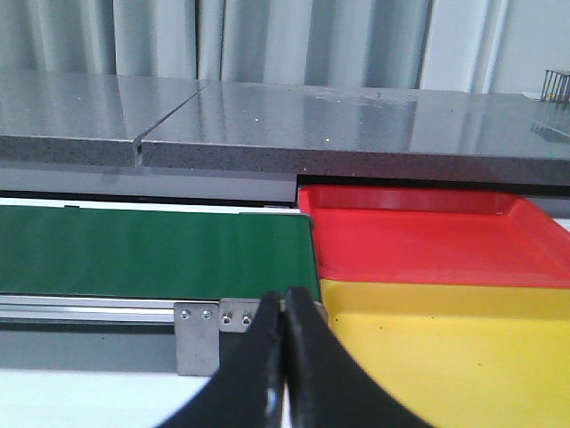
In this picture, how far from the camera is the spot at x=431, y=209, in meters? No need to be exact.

About 0.64 meters.

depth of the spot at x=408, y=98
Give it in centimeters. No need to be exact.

About 103 centimeters.

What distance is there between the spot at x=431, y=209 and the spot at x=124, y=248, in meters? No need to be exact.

About 0.44 meters.

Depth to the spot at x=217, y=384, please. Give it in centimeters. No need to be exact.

About 7 centimeters.

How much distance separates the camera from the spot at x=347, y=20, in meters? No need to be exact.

About 1.17 meters.

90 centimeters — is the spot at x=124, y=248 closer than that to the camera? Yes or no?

Yes.

